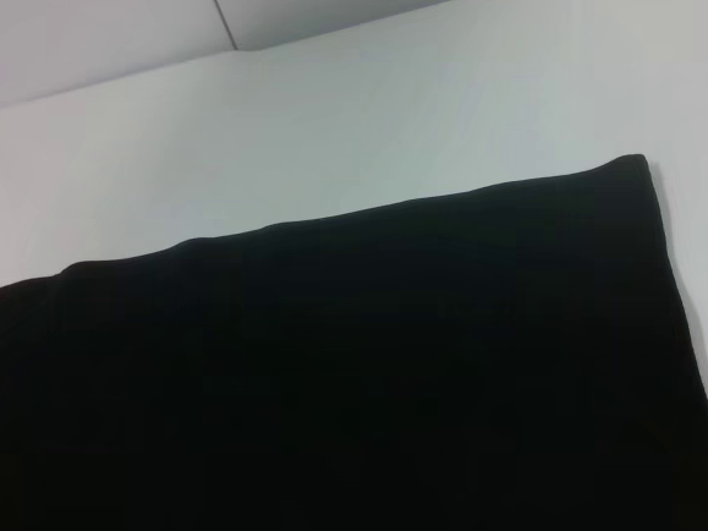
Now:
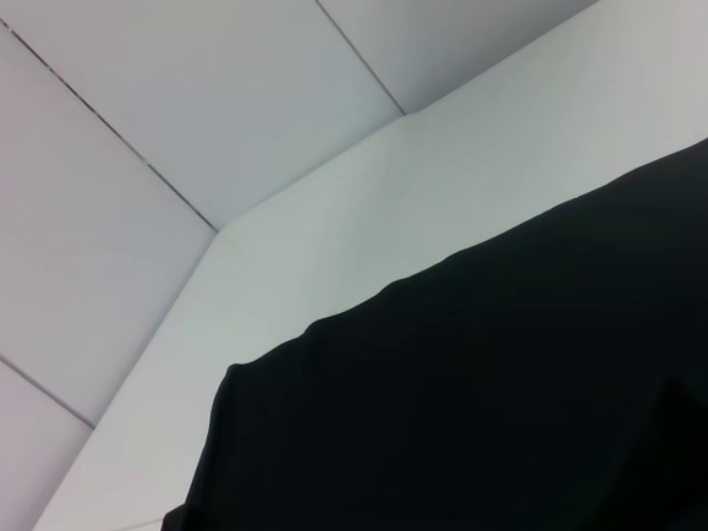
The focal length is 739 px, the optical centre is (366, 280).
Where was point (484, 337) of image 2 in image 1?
[301, 335]
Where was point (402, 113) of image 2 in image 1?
[235, 47]
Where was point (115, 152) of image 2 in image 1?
out of view
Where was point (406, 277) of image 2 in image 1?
[212, 236]
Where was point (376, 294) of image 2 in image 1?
[168, 247]
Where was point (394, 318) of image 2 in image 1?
[186, 285]
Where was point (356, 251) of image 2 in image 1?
[149, 191]
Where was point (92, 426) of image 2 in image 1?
out of view
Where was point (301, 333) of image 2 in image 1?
[56, 273]
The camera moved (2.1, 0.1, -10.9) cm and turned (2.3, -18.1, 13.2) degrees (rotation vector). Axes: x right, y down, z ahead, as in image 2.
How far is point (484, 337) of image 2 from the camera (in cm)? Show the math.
In image 1: (301, 335)
Lens distortion: small
With the camera's turn undone = (301, 335) rotated by (-2.3, 18.1, -13.2) degrees = (554, 353)
Disparity in x = 554 - 484 = 70 px
Pixels from centre = 554 - 366 = 188 px
Depth = (focal length * move right - pixels from centre * move ahead) / disparity = (739 * 2.1 - 188 * (-10.9)) / 70 = (1551.9 - (-2049.2)) / 70 = 3601.1 / 70 = 51.4 cm
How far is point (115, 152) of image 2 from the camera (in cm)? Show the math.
In image 1: out of view, so can't triangulate
Estimated depth: about 108.6 cm
